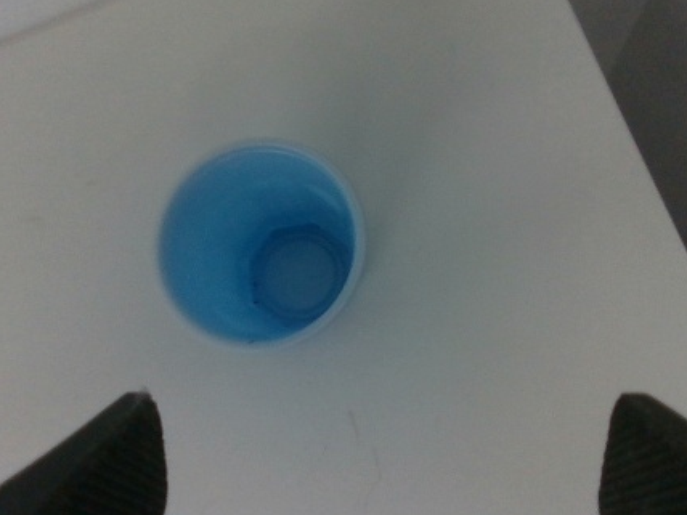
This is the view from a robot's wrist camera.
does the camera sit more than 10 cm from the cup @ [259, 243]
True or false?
True.
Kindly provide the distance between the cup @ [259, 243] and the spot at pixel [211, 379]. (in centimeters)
6.1
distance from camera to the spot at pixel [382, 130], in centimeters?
31.5
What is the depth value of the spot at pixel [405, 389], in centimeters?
29.4
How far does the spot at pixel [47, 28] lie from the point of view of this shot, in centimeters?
34.4
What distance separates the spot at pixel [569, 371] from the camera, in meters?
0.288
